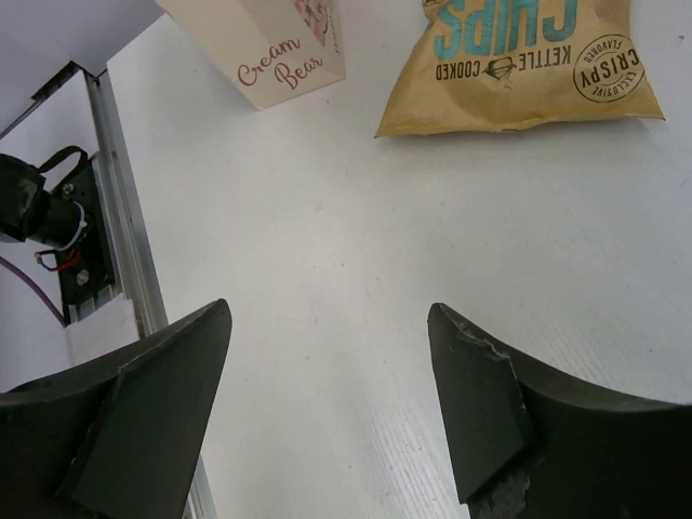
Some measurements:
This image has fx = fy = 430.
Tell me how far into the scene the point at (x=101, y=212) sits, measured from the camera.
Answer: about 544 mm
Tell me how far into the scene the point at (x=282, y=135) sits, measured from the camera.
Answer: about 466 mm
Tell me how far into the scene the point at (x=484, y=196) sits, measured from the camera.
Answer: about 356 mm
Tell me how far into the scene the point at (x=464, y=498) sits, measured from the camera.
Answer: about 106 mm
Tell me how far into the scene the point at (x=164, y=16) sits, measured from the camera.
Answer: about 629 mm
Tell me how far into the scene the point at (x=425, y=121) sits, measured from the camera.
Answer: about 368 mm
